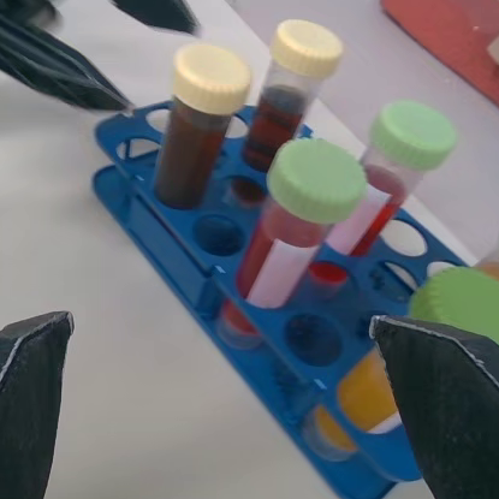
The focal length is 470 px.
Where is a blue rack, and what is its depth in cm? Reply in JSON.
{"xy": [185, 261], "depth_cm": 24.2}
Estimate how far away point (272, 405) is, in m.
0.23
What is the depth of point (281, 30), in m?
0.23
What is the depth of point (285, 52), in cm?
22.3
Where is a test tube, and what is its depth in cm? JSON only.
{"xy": [212, 78], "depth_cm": 19.8}
